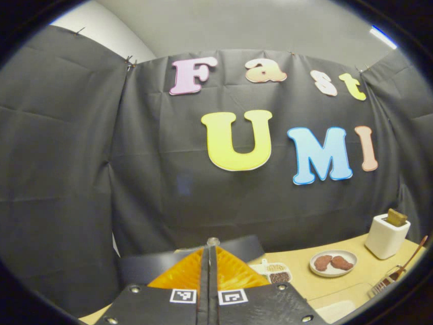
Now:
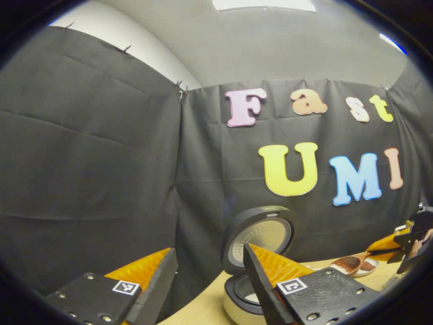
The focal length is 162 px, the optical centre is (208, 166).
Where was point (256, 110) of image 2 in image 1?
[203, 77]
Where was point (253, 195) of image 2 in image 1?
[193, 170]
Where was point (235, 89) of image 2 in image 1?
[184, 58]
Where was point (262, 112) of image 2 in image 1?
[210, 79]
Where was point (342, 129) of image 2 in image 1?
[304, 100]
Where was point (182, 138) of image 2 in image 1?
[121, 110]
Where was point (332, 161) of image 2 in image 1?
[290, 132]
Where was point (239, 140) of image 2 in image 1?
[181, 108]
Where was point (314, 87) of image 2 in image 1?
[275, 58]
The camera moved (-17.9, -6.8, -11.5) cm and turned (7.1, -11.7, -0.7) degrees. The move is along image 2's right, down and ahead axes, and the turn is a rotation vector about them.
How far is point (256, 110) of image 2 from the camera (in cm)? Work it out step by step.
In image 1: (203, 77)
Lens distortion: too large to triangulate
Depth by eye ≈ 105.8 cm
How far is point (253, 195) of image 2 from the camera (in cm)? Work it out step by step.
In image 1: (193, 170)
Lens distortion: too large to triangulate
Depth by eye ≈ 90.8 cm
